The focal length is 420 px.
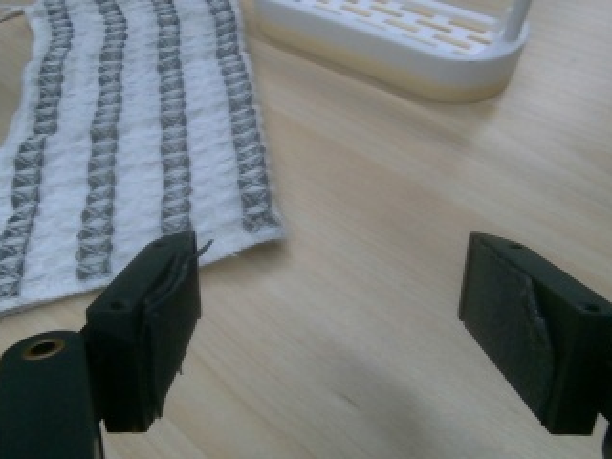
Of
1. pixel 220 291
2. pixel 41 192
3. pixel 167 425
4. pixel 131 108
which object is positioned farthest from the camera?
pixel 131 108

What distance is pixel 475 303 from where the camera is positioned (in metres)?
0.098

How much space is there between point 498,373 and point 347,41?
0.182m

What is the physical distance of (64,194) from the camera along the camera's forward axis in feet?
0.626

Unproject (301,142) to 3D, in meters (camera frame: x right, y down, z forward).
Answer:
(-0.003, -0.044, 0.211)

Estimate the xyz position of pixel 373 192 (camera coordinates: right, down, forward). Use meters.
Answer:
(0.031, -0.017, 0.190)

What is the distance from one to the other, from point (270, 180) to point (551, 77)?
16.7 centimetres

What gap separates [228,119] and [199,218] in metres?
0.064

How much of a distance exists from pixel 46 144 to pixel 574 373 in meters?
0.236

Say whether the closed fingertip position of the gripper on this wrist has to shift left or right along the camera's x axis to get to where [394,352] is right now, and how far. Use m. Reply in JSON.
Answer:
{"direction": "right", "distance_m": 0.026}

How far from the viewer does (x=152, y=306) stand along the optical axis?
6.9cm

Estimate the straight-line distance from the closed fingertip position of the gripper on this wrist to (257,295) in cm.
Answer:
6.0

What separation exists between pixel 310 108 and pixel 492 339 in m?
0.166

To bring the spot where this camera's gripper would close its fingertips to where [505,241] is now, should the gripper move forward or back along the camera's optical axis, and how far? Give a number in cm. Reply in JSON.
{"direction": "back", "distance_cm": 2.0}

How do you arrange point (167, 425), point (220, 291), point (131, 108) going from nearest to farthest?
1. point (167, 425)
2. point (220, 291)
3. point (131, 108)

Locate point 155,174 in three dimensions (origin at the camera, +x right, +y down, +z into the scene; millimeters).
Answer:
(-72, -26, 196)

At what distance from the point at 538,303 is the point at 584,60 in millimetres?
224

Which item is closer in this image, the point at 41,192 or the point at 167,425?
the point at 167,425

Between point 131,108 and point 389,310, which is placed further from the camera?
point 131,108

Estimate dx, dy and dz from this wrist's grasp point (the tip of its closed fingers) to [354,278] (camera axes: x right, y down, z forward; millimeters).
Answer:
(14, 13, 54)

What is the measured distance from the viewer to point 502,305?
8.6 centimetres

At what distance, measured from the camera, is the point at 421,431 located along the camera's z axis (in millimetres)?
134

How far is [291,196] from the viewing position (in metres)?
0.192

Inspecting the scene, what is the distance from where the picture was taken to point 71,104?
228 mm

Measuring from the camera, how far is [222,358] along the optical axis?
15.0 centimetres

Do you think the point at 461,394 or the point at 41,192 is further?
the point at 41,192

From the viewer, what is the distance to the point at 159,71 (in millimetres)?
243
